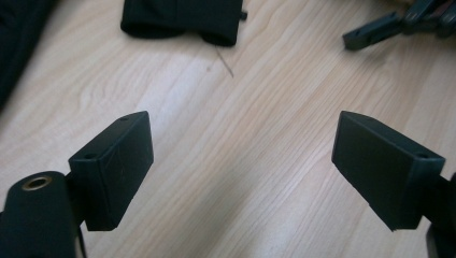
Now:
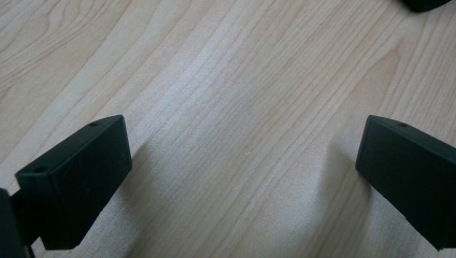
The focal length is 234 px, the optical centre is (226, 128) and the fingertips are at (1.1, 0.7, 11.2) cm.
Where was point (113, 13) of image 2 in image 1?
[132, 98]
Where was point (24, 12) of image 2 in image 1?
[58, 91]
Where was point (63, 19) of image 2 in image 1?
[92, 100]
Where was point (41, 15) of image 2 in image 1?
[73, 94]
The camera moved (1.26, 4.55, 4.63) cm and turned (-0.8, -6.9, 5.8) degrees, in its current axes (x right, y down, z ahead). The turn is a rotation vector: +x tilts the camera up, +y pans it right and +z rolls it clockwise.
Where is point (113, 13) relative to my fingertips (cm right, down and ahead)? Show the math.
Same point in image 1: (132, 98)
Lens distortion: small
Corrected for the turn = (132, 98) rotated by (0.8, 6.9, -5.8) degrees = (161, 104)
Parallax in y = 104 - 13 = 91 px
Pixels from centre = 104 - 128 = -24 px
Depth = (focal length · move down - pixels from centre · move ahead) / parallax = (234 · 4.55 - (-24) · 4.63) / 91 = (1064.7 - (-111.12)) / 91 = 1175.82 / 91 = 12.9 cm
Right of the camera = (x - centre x) · depth / focal length = (113 - 226) · 12.9 / 234 = -6.2 cm
Down from the camera = (y - centre y) · depth / focal length = (13 - 128) · 12.9 / 234 = -6.3 cm
Offset = (right, down, depth) - fingertips = (-6.2, -6.3, 12.9) - (1.1, 0.7, 11.2) = (-7.3, -7.0, 1.7) cm
Would closing now pinch that exact spot? no
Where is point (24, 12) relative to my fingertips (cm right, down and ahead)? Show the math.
Same point in image 1: (58, 91)
Lens distortion: small
Corrected for the turn = (58, 91) rotated by (0.8, 6.9, -5.8) degrees = (94, 105)
Parallax in y = 105 - 12 = 93 px
Pixels from centre = 105 - 128 = -23 px
Depth = (focal length · move down - pixels from centre · move ahead) / parallax = (234 · 4.55 - (-23) · 4.63) / 93 = (1064.7 - (-106.49)) / 93 = 1171.19 / 93 = 12.6 cm
Right of the camera = (x - centre x) · depth / focal length = (24 - 226) · 12.6 / 234 = -10.9 cm
Down from the camera = (y - centre y) · depth / focal length = (12 - 128) · 12.6 / 234 = -6.2 cm
Offset = (right, down, depth) - fingertips = (-10.9, -6.2, 12.6) - (1.1, 0.7, 11.2) = (-12.0, -6.9, 1.4) cm
Would closing now pinch that exact spot? no
